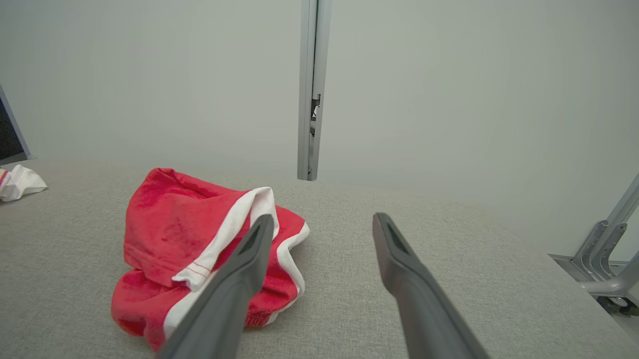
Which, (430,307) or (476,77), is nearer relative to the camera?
(430,307)

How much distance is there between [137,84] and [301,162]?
1.503ft

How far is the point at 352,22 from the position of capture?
1.746ft

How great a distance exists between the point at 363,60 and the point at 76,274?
59.8 centimetres

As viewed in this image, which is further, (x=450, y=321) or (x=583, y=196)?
(x=583, y=196)

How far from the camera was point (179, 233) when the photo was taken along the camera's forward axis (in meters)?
0.218

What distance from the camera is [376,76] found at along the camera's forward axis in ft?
1.874

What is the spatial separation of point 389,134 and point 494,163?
0.969 ft

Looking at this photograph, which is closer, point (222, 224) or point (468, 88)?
point (222, 224)

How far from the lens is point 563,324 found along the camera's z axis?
226 mm

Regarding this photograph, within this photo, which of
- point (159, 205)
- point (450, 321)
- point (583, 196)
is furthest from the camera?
point (583, 196)

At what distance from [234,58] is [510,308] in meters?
0.658

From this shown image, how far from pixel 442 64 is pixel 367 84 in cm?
17.3

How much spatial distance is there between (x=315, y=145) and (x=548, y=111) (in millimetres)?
580

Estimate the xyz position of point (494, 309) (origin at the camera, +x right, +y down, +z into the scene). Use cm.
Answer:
(17.5, 13.1, 23.7)

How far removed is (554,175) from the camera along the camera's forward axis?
64.4 cm

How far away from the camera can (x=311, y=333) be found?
0.659 feet

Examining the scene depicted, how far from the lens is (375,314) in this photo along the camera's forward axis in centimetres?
22.1

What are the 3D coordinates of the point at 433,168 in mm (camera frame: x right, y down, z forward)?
(305, -25, 648)

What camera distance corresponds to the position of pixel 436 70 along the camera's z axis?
1.837 ft

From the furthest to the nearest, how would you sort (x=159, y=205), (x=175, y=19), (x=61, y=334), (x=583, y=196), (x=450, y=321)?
1. (x=583, y=196)
2. (x=175, y=19)
3. (x=159, y=205)
4. (x=61, y=334)
5. (x=450, y=321)

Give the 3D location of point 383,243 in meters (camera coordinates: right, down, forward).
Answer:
(0.024, 0.024, 0.090)

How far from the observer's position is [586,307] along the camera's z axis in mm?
248
